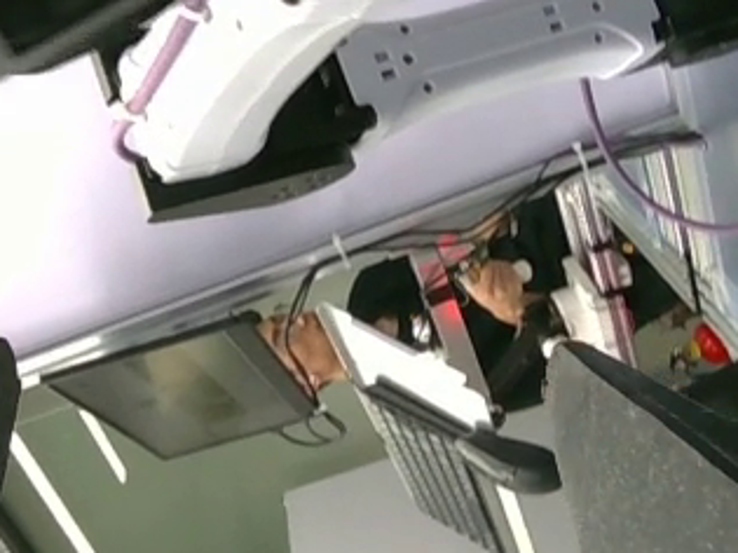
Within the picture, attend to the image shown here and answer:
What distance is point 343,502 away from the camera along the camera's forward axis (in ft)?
9.740

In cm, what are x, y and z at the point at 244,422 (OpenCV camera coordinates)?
(-14.3, 16.5, 105.0)

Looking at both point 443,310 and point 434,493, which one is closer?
point 443,310

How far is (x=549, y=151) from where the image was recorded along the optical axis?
0.957 meters

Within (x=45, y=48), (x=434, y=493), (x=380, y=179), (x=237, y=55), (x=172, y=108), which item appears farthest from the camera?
(x=434, y=493)

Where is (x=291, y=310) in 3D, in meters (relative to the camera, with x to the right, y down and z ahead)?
(-0.085, 0.035, 0.991)

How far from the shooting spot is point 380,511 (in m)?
2.864

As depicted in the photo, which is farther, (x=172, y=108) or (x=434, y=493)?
(x=434, y=493)

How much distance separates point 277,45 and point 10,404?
0.212 meters

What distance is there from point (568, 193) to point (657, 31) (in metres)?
0.976

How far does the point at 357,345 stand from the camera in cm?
94.4

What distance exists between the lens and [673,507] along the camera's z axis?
8.8cm

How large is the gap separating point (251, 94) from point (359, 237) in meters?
0.604

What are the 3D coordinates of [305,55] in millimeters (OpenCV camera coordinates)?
(-23, -80, 327)

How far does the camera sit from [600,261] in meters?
1.506

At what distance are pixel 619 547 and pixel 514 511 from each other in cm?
93.5

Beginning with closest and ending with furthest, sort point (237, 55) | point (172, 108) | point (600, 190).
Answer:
point (237, 55) < point (172, 108) < point (600, 190)

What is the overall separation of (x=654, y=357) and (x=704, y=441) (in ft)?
5.140

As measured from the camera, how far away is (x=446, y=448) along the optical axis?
0.959m

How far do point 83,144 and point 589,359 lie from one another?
85.0 centimetres

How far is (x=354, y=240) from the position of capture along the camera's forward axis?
95.7cm

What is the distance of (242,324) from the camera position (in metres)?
0.879

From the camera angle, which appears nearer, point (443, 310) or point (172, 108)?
point (172, 108)
